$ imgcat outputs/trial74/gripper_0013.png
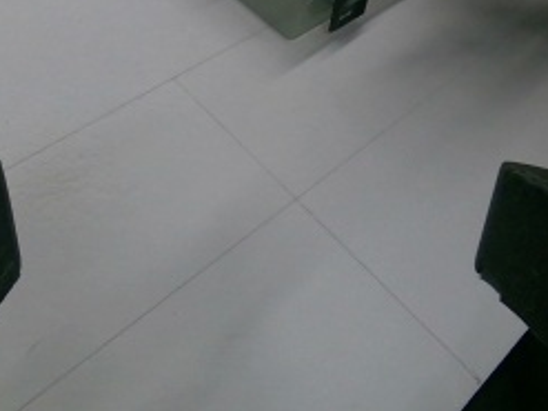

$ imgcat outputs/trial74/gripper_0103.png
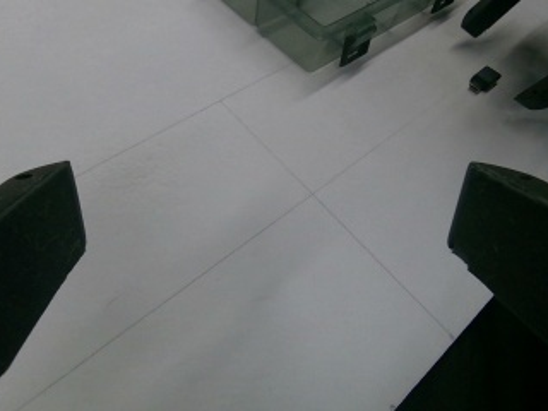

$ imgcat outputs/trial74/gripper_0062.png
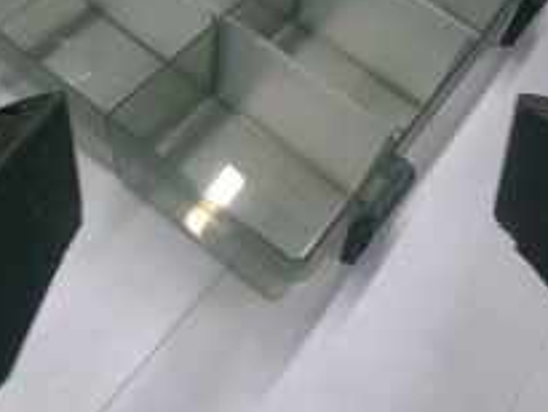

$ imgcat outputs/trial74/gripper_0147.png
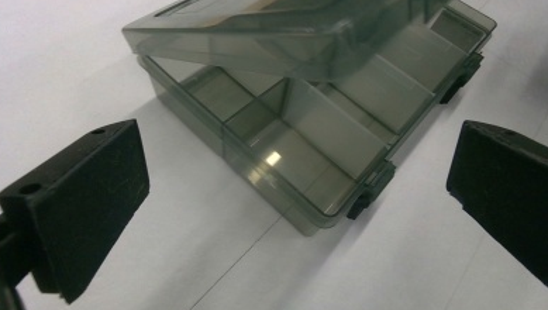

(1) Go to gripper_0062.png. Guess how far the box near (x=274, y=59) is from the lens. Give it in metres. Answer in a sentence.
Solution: I'd say 0.168 m.
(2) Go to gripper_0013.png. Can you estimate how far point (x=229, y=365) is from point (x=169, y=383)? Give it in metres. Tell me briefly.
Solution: About 0.024 m, straight-line.
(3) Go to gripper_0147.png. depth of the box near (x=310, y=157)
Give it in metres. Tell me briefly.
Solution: Somewhere near 0.184 m.
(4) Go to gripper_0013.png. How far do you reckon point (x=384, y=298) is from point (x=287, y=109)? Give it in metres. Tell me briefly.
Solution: Best guess: 0.107 m.
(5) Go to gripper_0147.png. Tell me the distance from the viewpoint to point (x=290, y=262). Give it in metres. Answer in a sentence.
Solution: That's 0.154 m.
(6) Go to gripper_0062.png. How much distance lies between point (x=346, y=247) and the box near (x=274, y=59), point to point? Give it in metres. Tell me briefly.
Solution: Best guess: 0.059 m.
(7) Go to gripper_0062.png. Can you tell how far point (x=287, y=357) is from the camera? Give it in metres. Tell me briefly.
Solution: Around 0.173 m.
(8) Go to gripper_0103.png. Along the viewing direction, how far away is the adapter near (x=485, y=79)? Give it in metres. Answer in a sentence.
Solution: The adapter near (x=485, y=79) sits about 0.295 m away.
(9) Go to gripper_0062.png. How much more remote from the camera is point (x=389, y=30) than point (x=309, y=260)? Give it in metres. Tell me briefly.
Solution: 0.058 m.
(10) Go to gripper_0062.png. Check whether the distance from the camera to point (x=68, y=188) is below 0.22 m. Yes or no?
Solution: yes
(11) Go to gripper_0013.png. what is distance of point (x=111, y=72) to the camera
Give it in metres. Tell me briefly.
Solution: 0.246 m from the camera.
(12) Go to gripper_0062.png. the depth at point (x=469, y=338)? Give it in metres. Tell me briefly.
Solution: Looks like 0.184 m.
